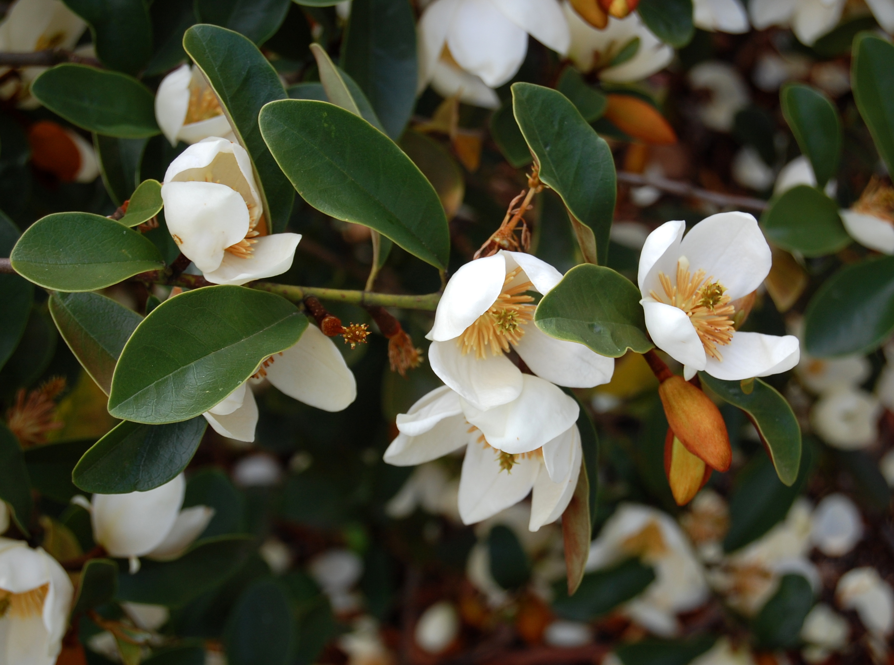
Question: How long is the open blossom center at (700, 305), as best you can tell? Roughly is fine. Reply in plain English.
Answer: That's around 0.02 m.

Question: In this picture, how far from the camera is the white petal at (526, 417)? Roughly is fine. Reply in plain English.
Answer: It's 0.21 m away.

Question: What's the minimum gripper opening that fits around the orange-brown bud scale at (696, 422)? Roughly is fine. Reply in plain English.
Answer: roughly 0.01 m

